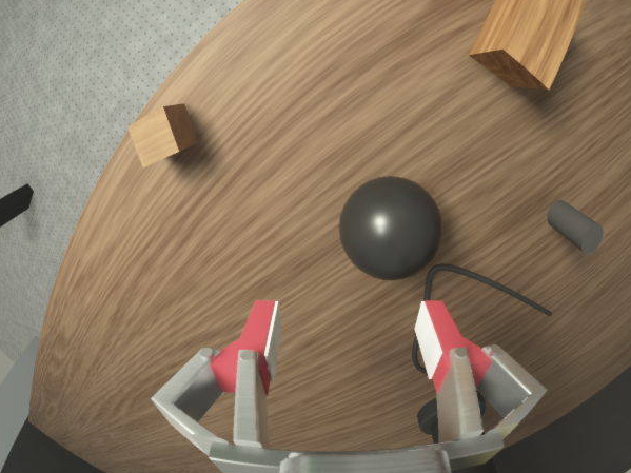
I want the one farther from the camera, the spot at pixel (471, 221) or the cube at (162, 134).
The spot at pixel (471, 221)

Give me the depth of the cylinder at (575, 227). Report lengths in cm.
Around 15.3 cm

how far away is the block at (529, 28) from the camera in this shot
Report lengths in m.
Around 0.097 m

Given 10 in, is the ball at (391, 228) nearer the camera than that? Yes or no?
Yes

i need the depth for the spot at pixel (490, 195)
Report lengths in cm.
Around 18.3 cm

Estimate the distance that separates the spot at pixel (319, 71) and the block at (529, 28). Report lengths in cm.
Around 12.0 cm

